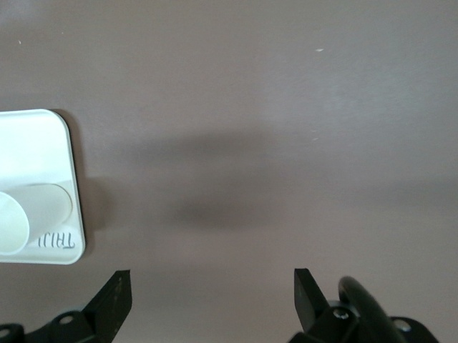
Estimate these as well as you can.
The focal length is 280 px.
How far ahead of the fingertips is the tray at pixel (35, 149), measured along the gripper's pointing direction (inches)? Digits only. 9
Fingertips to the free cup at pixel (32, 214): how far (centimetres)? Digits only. 27
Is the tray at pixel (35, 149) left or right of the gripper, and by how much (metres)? left 0.26
